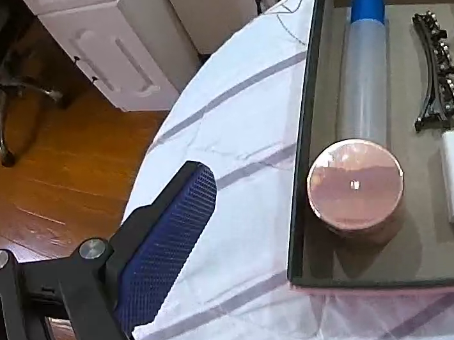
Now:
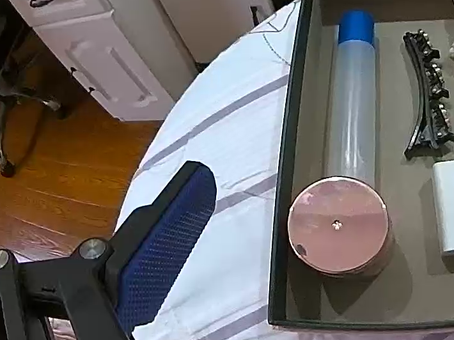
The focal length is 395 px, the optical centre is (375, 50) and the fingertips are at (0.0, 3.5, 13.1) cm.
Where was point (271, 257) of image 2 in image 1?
[291, 216]
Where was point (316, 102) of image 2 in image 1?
[329, 76]
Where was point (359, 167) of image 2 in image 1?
[372, 135]
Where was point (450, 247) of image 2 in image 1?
out of view
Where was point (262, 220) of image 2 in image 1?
[276, 188]
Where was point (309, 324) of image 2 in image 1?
[325, 283]
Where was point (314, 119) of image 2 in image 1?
[328, 91]
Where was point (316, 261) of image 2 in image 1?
[333, 219]
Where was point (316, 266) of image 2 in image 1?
[334, 223]
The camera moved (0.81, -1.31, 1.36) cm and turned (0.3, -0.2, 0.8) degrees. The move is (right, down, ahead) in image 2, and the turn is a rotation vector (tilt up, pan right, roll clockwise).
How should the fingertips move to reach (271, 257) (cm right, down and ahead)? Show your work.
Match in image 1: (291, 216)
Lens distortion: too large to triangulate
Estimated depth ≈ 14.4 cm
Right of the camera ≈ -4.3 cm
Down from the camera ≈ 8.6 cm
From the fingertips = (right, down, depth) - fingertips = (-4.3, 8.6, 14.4) - (0.0, 3.5, 13.1) = (-4.3, 5.1, 1.3) cm
Between the fingers? no
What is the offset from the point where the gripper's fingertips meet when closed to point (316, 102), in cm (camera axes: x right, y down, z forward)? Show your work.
Match in image 1: (329, 76)
Lens distortion: small
Corrected for the turn = (329, 76) rotated by (-0.3, 0.2, -0.8) degrees = (331, 79)
Disparity in y = 79 - 102 = -23 px
Pixels from centre = 79 - 50 = 29 px
Depth = (focal length · move down - pixels from centre · move ahead) / disparity = (395 · (-1.31) - 29 · 1.36) / (-23) = (-517.45 - 39.44) / (-23) = -556.89 / (-23) = 24.2 cm
Right of the camera = (x - centre x) · depth / focal length = (316 - 375) · 24.2 / 395 = -3.6 cm
Down from the camera = (y - centre y) · depth / focal length = (102 - 50) · 24.2 / 395 = 3.2 cm
From the fingertips = (right, down, depth) - fingertips = (-3.6, 3.2, 24.2) - (0.0, 3.5, 13.1) = (-3.6, -0.3, 11.1) cm
Between the fingers? no
